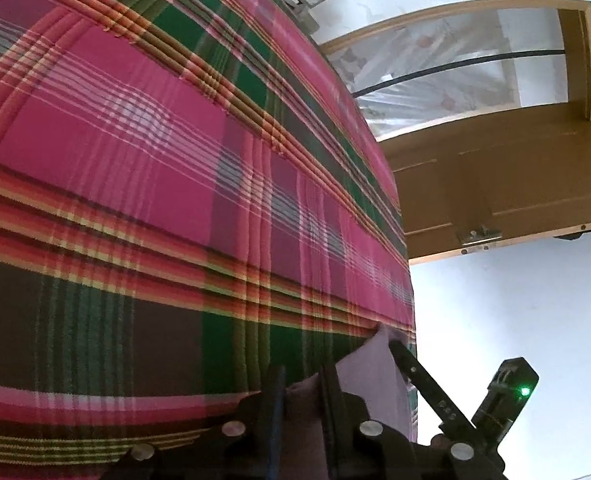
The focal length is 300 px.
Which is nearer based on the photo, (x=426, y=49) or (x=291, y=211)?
(x=291, y=211)

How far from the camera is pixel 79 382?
0.069 m

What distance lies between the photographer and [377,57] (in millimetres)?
1426

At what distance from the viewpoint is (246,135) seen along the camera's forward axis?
0.630ft

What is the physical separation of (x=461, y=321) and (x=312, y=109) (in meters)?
1.276

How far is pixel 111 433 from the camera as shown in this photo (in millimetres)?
70

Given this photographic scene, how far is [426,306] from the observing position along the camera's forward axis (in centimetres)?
134.1

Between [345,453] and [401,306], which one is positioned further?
[401,306]

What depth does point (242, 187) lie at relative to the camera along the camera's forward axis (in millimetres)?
174

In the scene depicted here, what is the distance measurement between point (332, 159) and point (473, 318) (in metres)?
1.239

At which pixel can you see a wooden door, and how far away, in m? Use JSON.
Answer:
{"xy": [524, 184], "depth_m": 1.067}

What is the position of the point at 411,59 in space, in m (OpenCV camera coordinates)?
(0.639, -1.068, 1.394)

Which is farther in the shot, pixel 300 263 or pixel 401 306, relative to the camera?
pixel 401 306

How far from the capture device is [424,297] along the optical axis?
1.366 meters

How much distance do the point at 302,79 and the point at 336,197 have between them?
159 mm

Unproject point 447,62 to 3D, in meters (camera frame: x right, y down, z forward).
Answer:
(0.850, -1.078, 1.348)

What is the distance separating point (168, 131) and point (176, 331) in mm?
96

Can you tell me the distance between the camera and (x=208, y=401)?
11.0cm
